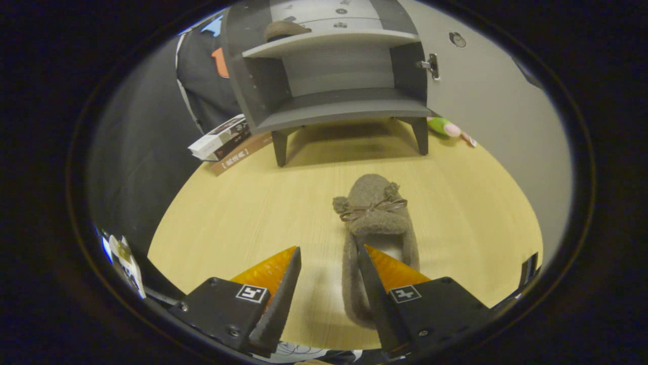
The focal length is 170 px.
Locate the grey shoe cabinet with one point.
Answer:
(334,101)

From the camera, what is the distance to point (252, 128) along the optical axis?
4.18 inches

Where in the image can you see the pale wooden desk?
[243,213]

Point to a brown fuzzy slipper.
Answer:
(373, 213)
